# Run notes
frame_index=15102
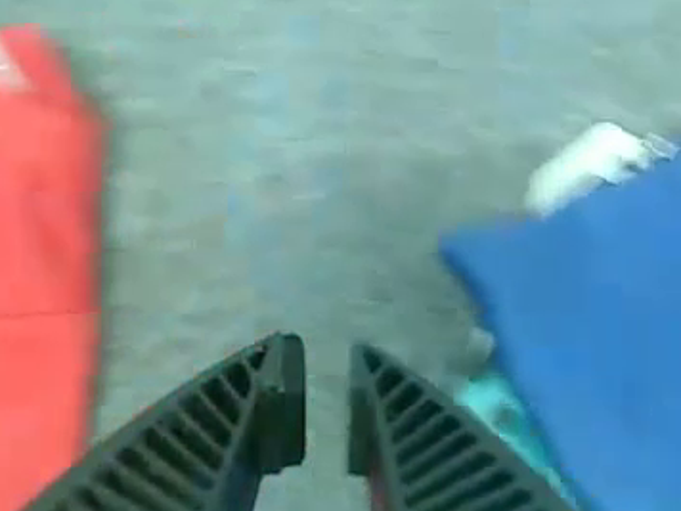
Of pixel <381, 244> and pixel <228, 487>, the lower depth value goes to pixel <228, 487>.
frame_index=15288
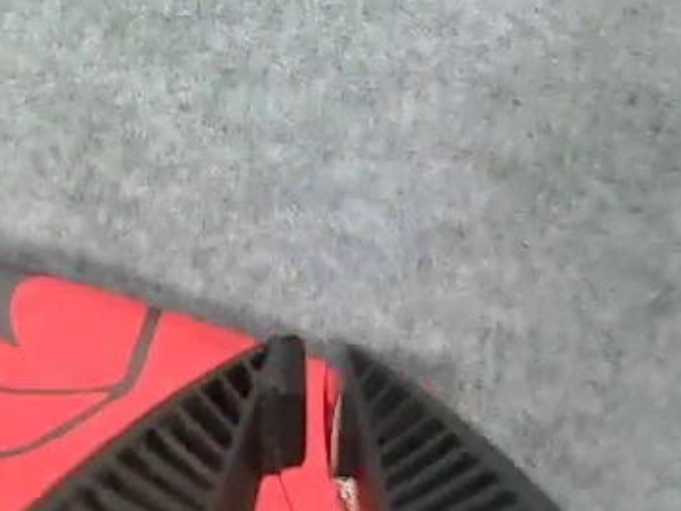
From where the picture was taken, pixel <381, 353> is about 27.5 cm away.
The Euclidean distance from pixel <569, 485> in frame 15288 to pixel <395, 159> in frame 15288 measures 11.9 cm.
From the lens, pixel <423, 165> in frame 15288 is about 27.9 cm away.
